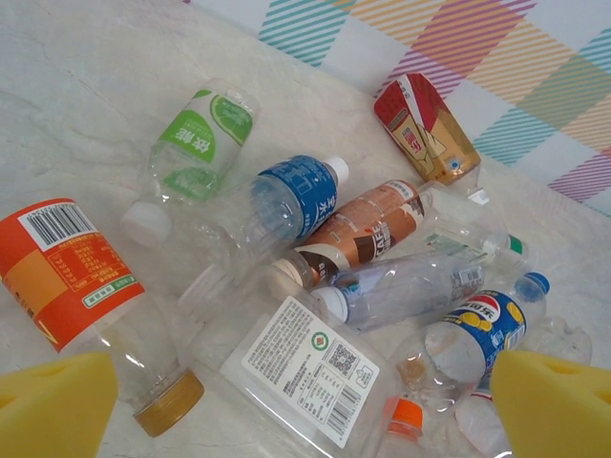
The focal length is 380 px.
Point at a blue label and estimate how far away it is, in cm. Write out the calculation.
Location: (304, 174)
Endpoints: (286, 160), (324, 220)
Span in pixels = √((324 − 286)² + (220 − 160)²) = 71 px
Actual span ≈ 6.0 cm
Depth = focal length × actual span ÷ span in pixels = 380 × 6.0 ÷ 71 = 32.1 cm
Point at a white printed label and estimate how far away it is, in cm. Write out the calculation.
Location: (310, 367)
Endpoints: (264, 329), (360, 408)
Span in pixels = √((360 − 264)² + (408 − 329)²) = 124 px
Actual span ≈ 8.4 cm
Depth = focal length × actual span ÷ span in pixels = 380 × 8.4 ÷ 124 = 25.7 cm
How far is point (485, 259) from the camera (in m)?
0.407
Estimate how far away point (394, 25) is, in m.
0.442
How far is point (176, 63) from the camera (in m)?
0.396
